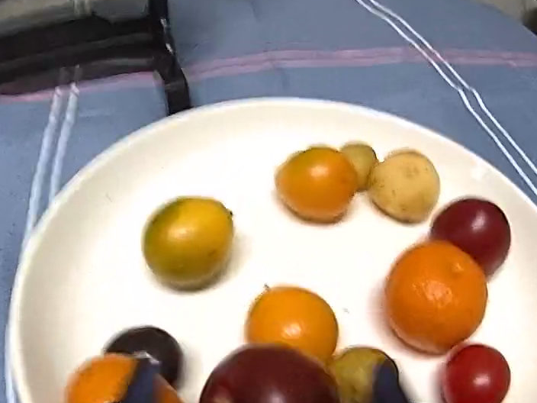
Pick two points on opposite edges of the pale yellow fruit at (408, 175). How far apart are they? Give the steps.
Actual size ≈ 3.6 cm
Opposite edges: (390, 216), (419, 153)
Apparent size = √((419 - 390)² + (216 - 153)²) = 69 px
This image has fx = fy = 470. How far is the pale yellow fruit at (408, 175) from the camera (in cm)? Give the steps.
Distance from the camera = focal length × actual size / apparent size = 470 × 3.6 / 69 = 24.5 cm
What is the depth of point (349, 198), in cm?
23.5
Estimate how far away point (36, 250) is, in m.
0.19
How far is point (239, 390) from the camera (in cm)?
11.3
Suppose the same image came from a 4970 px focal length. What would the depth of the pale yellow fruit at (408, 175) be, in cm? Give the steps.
Distance from the camera = focal length × actual size / apparent size = 4970 × 3.6 / 69 = 259.3 cm
